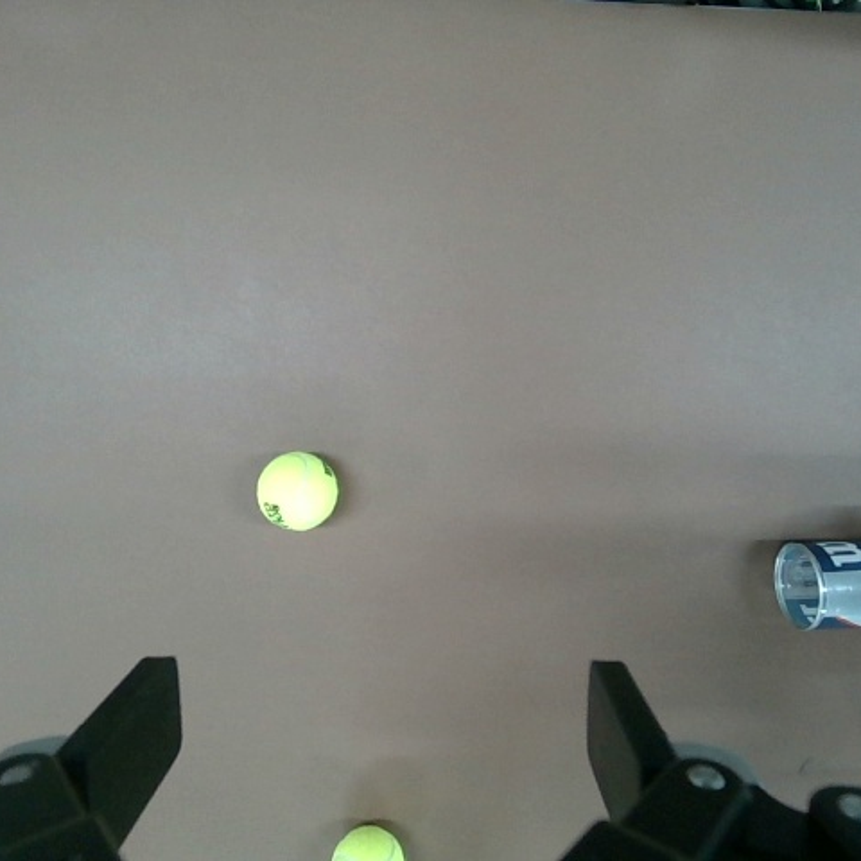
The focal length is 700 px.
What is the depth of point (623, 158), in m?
0.61
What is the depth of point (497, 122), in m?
0.61
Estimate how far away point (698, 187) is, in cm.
61.3
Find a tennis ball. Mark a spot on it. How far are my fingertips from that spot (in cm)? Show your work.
Where the fingertips would meet: pixel (383, 701), depth ≈ 16.4 cm
Tennis ball: pixel (296, 483), depth ≈ 58.2 cm
Ahead = object depth − fingertip depth = 58.2 − 16.4 = 41.8 cm
Right of the fingertips ≈ -9.9 cm
Down from the fingertips ≈ -2.4 cm
Total distance = √(ahead² + right² + down²) = √(41.8² + (-9.9)² + (-2.4)²) = 43.0 cm
